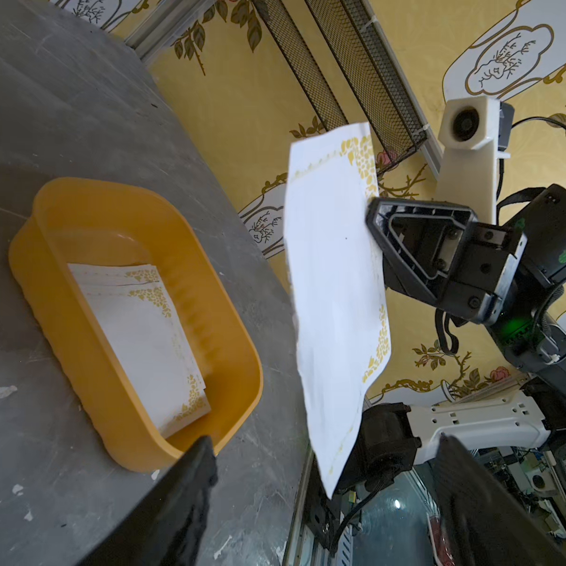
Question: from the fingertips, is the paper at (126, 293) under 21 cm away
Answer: Nope.

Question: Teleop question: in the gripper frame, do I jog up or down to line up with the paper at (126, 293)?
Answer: Down.

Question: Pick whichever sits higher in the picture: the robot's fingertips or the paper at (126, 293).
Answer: The paper at (126, 293).

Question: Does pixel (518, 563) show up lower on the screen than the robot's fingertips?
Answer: Yep.

